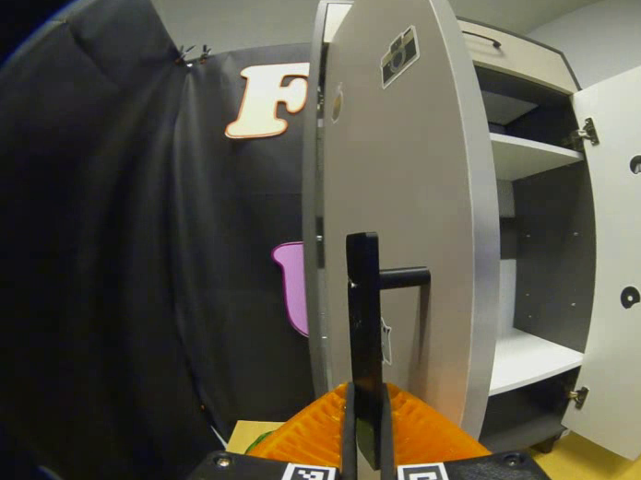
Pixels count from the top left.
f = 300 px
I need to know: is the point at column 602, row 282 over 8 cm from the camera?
Yes
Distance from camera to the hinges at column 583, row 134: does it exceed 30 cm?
No
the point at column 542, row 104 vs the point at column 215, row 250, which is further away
Probably the point at column 215, row 250.
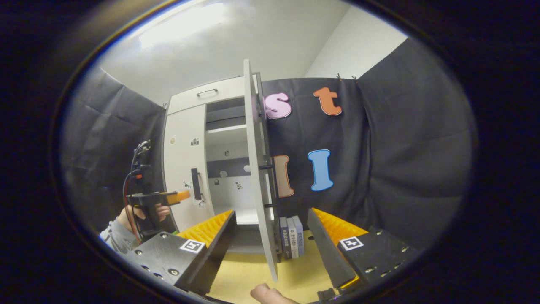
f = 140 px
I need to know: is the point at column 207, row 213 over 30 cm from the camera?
Yes
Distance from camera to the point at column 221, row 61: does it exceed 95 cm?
Yes
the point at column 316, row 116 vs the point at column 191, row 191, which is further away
Probably the point at column 316, row 116.
